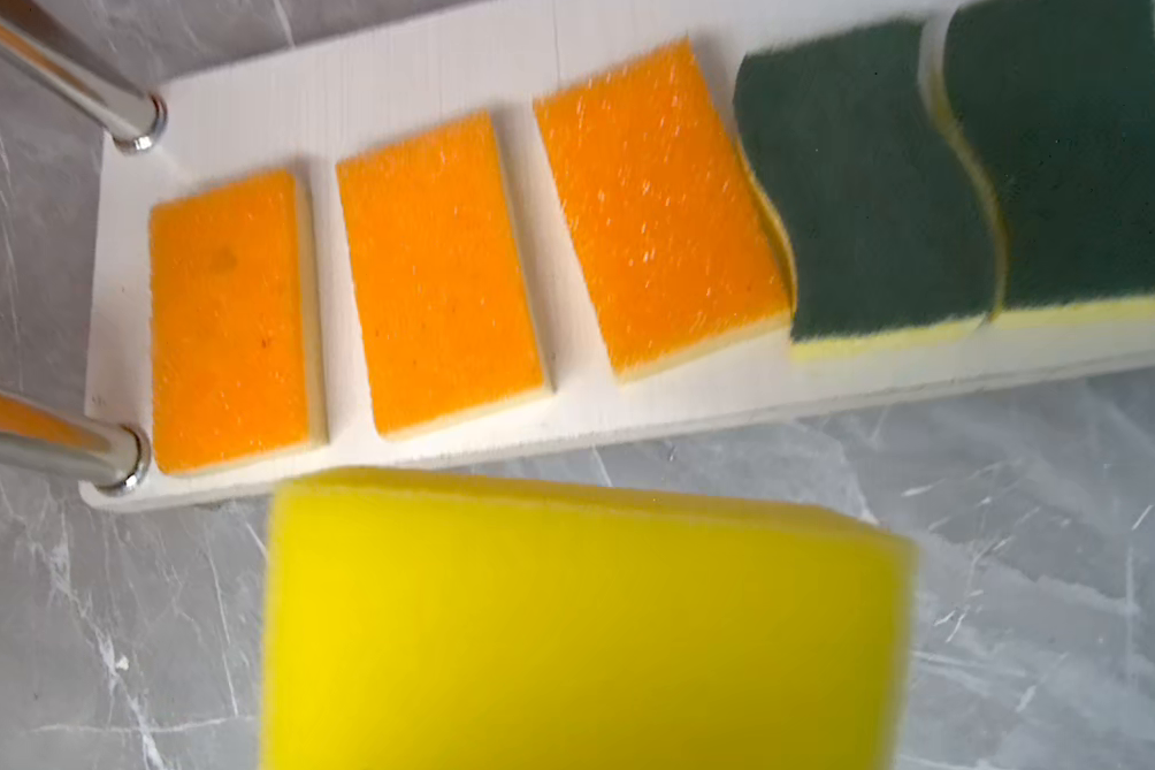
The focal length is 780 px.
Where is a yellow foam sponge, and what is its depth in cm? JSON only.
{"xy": [586, 687], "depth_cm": 8.6}
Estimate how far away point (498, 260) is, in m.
0.305
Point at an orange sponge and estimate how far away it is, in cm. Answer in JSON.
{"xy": [678, 256], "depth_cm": 28.9}
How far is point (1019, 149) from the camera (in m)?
0.265
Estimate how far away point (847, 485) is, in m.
0.343
